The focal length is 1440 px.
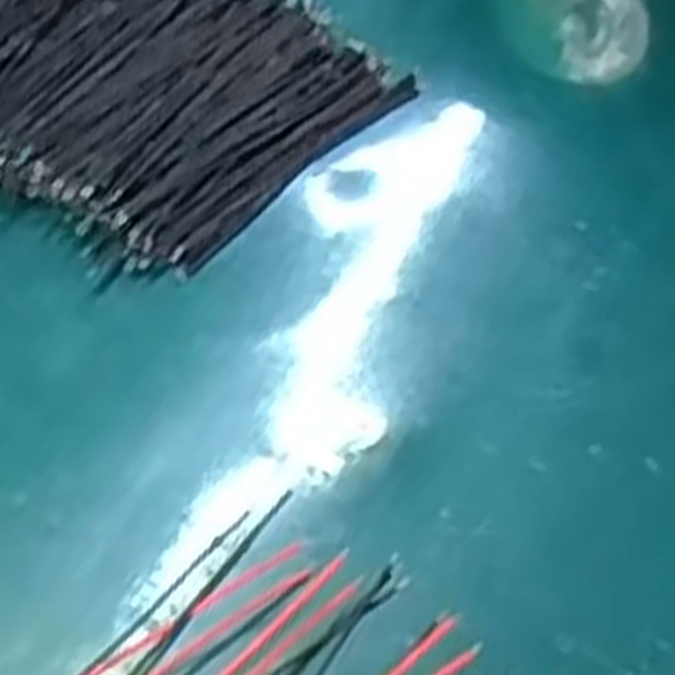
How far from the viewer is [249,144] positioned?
388 millimetres

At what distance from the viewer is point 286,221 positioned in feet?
1.248

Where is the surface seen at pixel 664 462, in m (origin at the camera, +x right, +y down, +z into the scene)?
(0.077, 0.030, 0.344)

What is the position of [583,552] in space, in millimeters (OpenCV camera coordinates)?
(55, 49, 328)

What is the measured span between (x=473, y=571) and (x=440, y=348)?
0.202 feet

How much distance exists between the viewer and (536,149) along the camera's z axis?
15.85 inches

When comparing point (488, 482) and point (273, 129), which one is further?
point (273, 129)

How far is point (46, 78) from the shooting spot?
0.387 metres

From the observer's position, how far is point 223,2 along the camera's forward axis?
0.413 meters

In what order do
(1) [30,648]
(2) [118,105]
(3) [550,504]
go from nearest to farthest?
(1) [30,648] < (3) [550,504] < (2) [118,105]

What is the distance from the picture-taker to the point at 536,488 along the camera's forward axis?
337mm

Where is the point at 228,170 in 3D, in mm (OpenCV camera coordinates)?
(-29, -44, 383)

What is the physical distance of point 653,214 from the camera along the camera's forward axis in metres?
0.394

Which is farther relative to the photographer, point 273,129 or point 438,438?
point 273,129

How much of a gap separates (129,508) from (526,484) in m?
0.092

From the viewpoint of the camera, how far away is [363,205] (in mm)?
384

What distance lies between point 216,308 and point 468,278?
66mm

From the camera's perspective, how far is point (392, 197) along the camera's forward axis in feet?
1.273

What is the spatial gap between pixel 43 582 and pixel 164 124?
0.133 meters

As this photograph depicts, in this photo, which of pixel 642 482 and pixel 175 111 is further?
pixel 175 111

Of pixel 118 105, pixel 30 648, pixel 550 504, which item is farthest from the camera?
pixel 118 105

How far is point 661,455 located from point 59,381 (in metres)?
0.145

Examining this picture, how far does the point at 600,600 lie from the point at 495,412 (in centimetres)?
5.3
